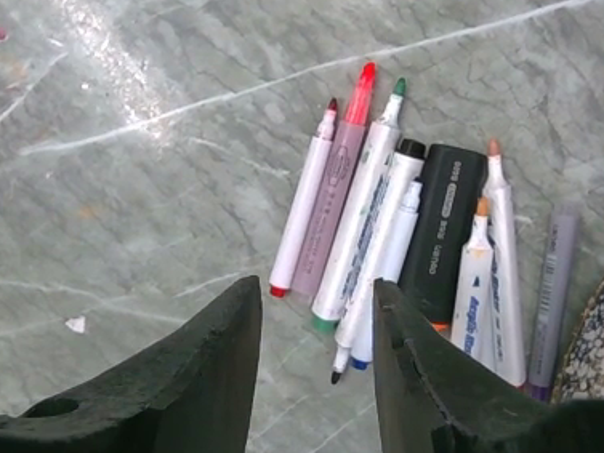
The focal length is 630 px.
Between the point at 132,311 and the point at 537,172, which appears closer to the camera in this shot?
the point at 537,172

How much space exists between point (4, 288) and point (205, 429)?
233 millimetres

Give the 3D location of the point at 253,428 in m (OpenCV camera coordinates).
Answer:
(-0.022, 0.093, 0.295)

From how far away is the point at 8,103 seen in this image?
0.922 feet

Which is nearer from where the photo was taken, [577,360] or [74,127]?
[577,360]

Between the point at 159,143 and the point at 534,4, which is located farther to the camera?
the point at 159,143

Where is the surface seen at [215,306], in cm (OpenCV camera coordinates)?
(-1.7, 1.6, 12.6)

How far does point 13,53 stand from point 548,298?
0.25 metres

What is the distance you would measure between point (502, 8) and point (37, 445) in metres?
0.25

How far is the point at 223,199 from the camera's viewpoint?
0.910 feet

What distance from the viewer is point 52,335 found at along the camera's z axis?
11.73 inches

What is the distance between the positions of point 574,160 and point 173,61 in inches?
6.86

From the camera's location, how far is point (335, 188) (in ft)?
0.85

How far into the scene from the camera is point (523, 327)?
0.893ft

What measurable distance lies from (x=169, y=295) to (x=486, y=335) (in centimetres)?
14.1

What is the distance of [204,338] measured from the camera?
0.11m

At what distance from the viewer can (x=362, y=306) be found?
26.4cm

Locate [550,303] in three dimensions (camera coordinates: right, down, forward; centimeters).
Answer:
(10.4, 3.2, 26.0)

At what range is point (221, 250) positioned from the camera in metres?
0.28

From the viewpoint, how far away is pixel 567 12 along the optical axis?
24.8cm

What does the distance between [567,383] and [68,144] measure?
23.6 centimetres
